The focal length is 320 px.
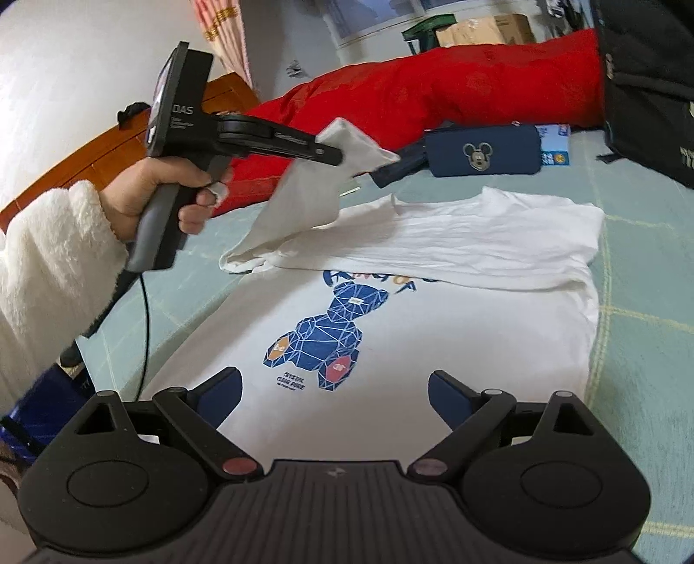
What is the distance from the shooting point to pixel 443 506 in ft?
0.146

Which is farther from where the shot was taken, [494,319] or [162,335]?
[162,335]

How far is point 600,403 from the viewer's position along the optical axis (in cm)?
13.8

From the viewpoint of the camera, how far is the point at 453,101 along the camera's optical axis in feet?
1.737

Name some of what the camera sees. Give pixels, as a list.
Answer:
- green bedsheet (641, 243)

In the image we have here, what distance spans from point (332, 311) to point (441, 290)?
106 mm

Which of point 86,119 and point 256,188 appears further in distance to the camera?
point 86,119

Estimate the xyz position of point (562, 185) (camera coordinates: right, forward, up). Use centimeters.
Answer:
(30.5, 33.5, 15.1)

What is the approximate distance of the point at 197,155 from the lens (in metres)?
0.215

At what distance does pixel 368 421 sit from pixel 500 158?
1.408ft

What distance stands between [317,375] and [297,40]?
2.555 m

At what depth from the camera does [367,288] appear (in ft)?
1.051

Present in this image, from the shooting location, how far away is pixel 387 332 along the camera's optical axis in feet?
0.862

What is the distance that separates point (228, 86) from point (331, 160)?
1.672 meters

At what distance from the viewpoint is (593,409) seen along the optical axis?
137mm

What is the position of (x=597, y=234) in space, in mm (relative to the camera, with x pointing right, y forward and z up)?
(249, 229, 61)

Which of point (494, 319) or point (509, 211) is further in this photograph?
point (509, 211)

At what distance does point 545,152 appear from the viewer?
1.264ft
